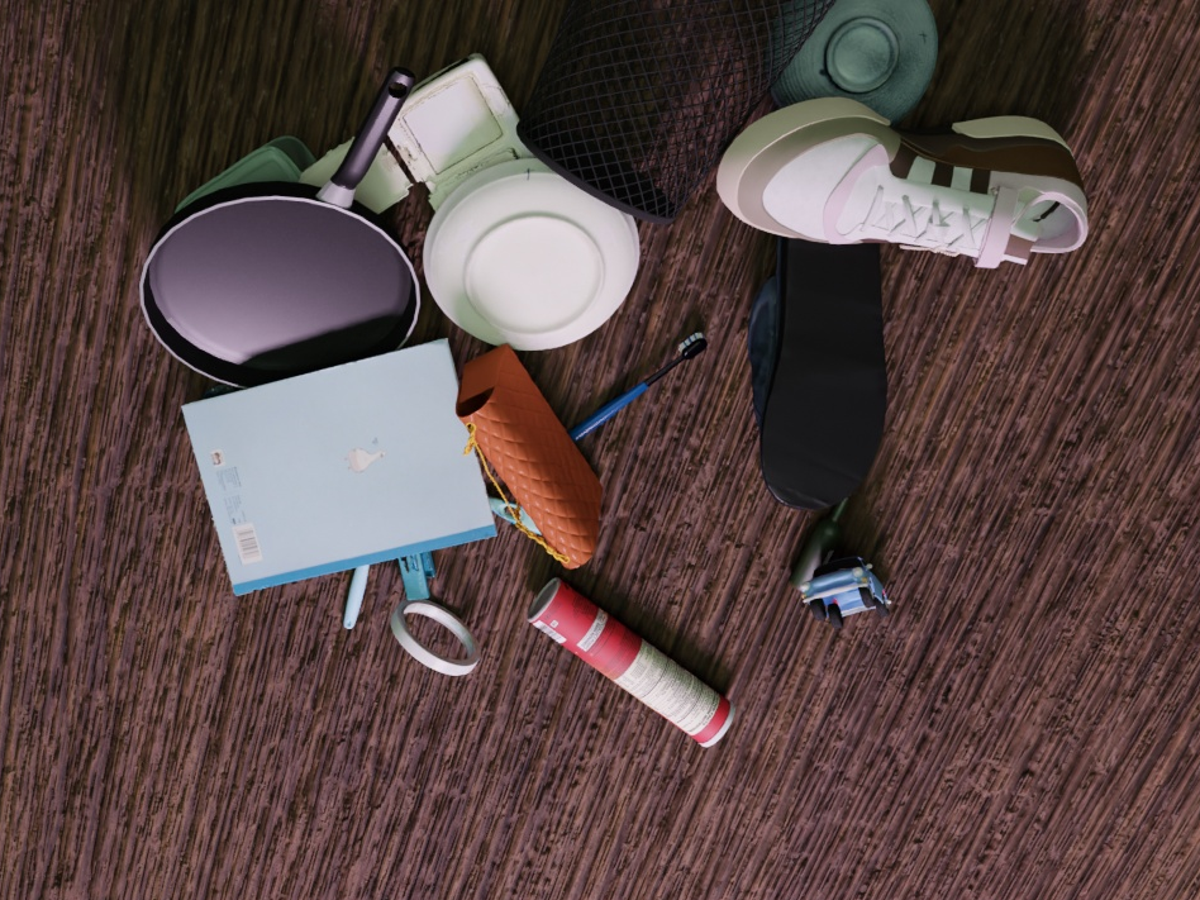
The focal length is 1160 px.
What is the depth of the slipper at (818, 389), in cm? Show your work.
Edge pixels: (807, 240), (823, 509)
Real size parallel to the image plane ≈ 22.9 cm
Size in the image = sqrt((823 - 807)^2 + (509 - 240)^2) = 269 px
Distance = focal length * real size / size in the image = 1160 * 22.9 / 269 = 98.8 cm
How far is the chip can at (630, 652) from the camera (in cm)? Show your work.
Edge pixels: (536, 596), (727, 732)
Real size parallel to the image plane ≈ 22.4 cm
Size in the image = sqrt((727 - 536)^2 + (732 - 596)^2) = 234 px
Distance = focal length * real size / size in the image = 1160 * 22.4 / 234 = 111.0 cm
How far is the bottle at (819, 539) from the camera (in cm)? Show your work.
Edge pixels: (844, 499), (795, 589)
Real size parallel to the image plane ≈ 9.4 cm
Size in the image = sqrt((844 - 795)^2 + (589 - 499)^2) = 102 px
Distance = focal length * real size / size in the image = 1160 * 9.4 / 102 = 106.9 cm
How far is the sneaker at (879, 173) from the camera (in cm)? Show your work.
Edge pixels: (718, 166), (1086, 203)
Real size parallel to the image plane ≈ 28.0 cm
Size in the image = sqrt((1086 - 718)^2 + (203 - 166)^2) = 370 px
Distance = focal length * real size / size in the image = 1160 * 28.0 / 370 = 87.8 cm
